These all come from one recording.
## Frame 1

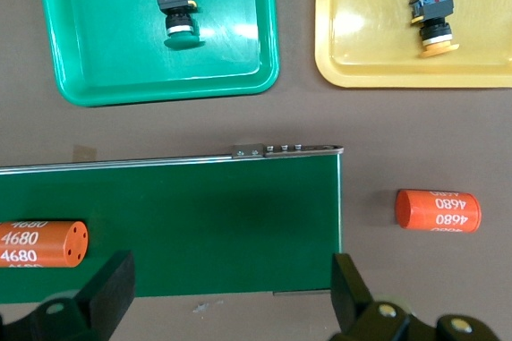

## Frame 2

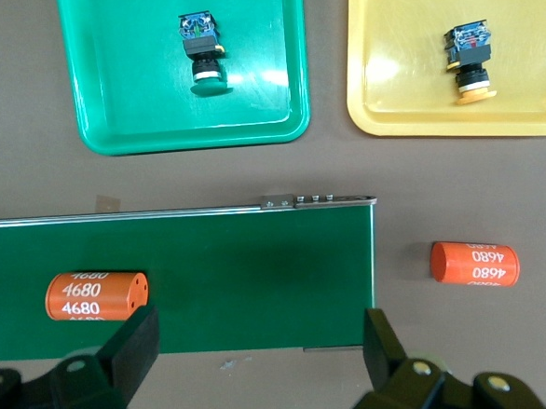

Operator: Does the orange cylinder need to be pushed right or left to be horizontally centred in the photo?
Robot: Right
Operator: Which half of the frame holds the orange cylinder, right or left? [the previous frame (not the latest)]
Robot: Left
